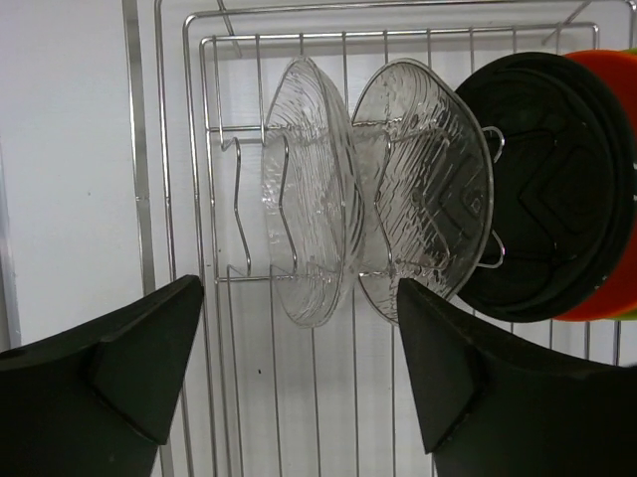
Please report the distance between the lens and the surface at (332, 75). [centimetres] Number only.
29.3
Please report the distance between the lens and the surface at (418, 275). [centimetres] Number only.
21.7
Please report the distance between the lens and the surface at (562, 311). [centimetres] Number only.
19.0
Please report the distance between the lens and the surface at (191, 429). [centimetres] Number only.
32.4
